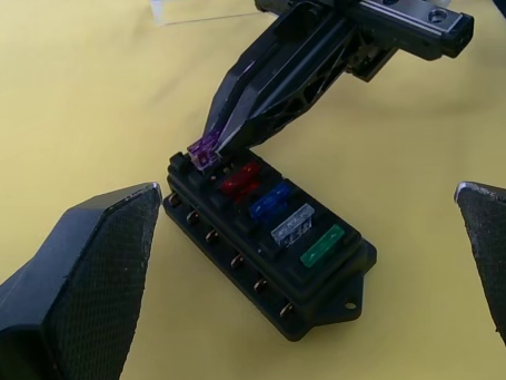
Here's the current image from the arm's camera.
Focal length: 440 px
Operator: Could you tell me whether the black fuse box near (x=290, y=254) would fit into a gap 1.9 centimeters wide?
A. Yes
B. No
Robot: B
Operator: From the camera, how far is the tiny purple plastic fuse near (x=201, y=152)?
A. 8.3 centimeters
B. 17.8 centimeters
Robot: B
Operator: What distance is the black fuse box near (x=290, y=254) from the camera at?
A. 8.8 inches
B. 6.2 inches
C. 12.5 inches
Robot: B
